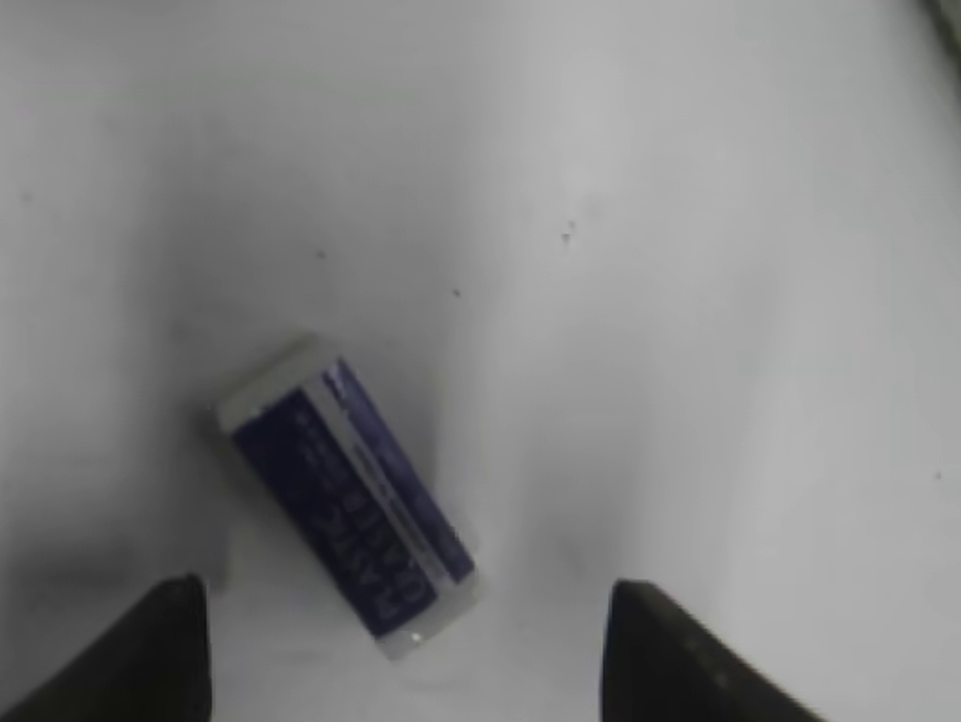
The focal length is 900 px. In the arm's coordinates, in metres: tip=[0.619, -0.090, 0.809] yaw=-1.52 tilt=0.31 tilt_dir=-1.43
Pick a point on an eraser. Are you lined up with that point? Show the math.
Eraser: pixel (351, 496)
Where the gripper would land: (363, 590)
Error right in the picture ≈ -0.002 m
Error up in the picture ≈ 0.016 m
Picture right, in the arm's axes = (cos(yaw), sin(yaw)) = (cos(-1.52), sin(-1.52)) = (0.051, -0.999)
Picture up, in the arm's axes = (-sin(yaw), cos(yaw)) = (0.999, 0.051)
Move = error right × picture right + error up × picture up = -0.002 × (0.051, -0.999) + 0.016 × (0.999, 0.051) = (0.016, 0.003) m
New position = tip + move = (0.619, -0.090) + (0.016, 0.003) = (0.635, -0.087) m
Length of the move = √(0.016² + 0.003²) = 0.016 m
Lined up (within 0.02 m)? 0.016 < 0.02, so yes
